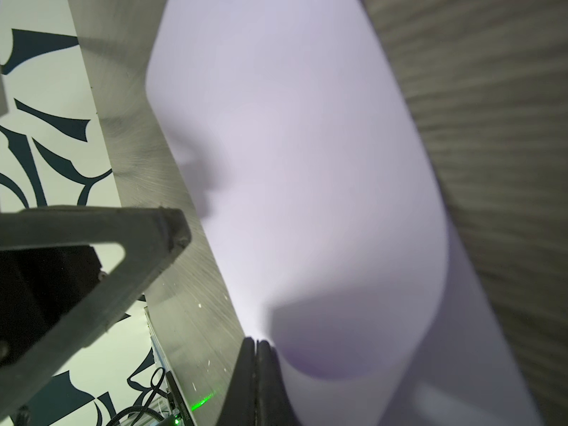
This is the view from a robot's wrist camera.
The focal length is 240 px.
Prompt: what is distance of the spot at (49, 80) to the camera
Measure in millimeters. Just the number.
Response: 418

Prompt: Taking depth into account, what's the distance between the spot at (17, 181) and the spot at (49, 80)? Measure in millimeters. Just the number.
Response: 192

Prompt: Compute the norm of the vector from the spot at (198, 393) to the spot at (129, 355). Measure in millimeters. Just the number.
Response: 471

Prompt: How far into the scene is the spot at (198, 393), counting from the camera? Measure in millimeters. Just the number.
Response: 269

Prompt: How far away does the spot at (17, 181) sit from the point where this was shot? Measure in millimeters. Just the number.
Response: 413

